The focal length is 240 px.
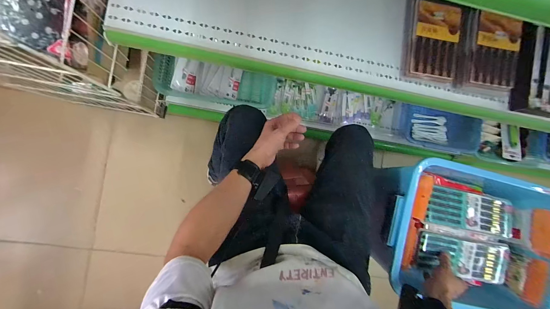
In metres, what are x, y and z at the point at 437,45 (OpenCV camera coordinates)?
(0.359, -0.242, 0.527)

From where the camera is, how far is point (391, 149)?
1103 mm

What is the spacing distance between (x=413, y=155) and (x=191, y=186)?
0.980m

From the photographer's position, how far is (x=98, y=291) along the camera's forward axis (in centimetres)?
98.2

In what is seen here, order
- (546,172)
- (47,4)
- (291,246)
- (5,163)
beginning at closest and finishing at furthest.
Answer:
(291,246)
(47,4)
(5,163)
(546,172)

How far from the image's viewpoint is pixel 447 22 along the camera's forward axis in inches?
20.95

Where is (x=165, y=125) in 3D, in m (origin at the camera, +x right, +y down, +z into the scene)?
(-0.437, -0.115, 0.950)

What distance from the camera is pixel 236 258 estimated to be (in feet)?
1.505

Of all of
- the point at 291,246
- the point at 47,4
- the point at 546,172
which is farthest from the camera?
the point at 546,172

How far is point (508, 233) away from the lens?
2.168 ft

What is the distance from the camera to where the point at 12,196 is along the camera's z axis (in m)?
0.900

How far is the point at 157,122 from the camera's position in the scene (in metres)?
0.934

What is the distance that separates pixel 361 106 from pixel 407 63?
1.293 feet

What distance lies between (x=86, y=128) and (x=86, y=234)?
1.400ft

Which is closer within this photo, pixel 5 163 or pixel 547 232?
pixel 547 232

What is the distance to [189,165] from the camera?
98.8 cm

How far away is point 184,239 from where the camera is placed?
407 millimetres

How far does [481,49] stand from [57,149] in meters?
1.399

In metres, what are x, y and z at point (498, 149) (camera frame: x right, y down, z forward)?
(0.873, -0.018, 0.933)

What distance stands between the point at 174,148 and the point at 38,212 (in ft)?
1.878

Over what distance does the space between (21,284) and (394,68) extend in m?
1.497

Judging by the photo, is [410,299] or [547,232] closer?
[410,299]
